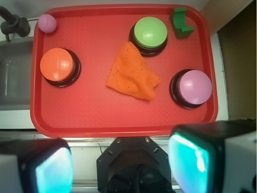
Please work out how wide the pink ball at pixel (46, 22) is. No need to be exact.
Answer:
40 millimetres
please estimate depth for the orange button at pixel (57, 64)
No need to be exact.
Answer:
254 millimetres
